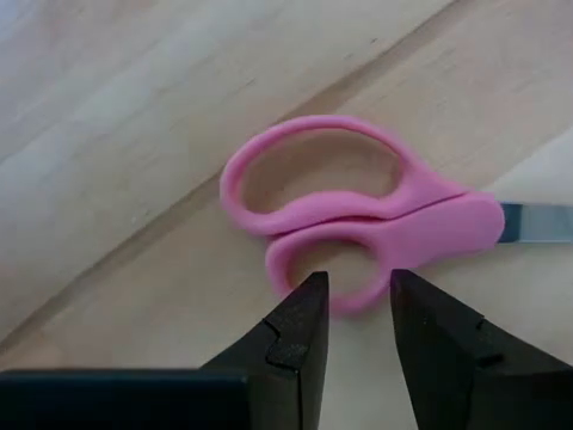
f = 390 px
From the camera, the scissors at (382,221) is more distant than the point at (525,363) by 5.3 cm.
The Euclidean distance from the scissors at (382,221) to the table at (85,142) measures 8.4 cm.
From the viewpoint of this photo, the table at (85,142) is 11.1 cm away.
